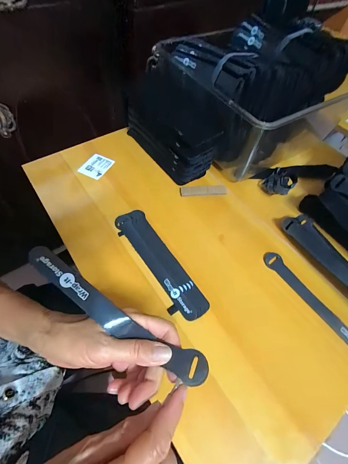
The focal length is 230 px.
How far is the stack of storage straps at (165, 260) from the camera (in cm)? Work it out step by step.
Opposite edges: (121, 215), (197, 319)
Real size ~ 19.9 cm
Size in pixels = sqrt((197 - 121)**2 + (319 - 215)**2) = 129 px
Distance = focal length * real size / size in pixels = 230 * 19.9 / 129 = 35.5 cm
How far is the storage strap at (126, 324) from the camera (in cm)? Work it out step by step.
Opposite edges: (28, 258), (206, 379)
Real size ~ 19.7 cm
Size in pixels = sqrt((206 - 28)**2 + (379 - 258)**2) = 215 px
Distance = focal length * real size / size in pixels = 230 * 19.7 / 215 = 21.1 cm
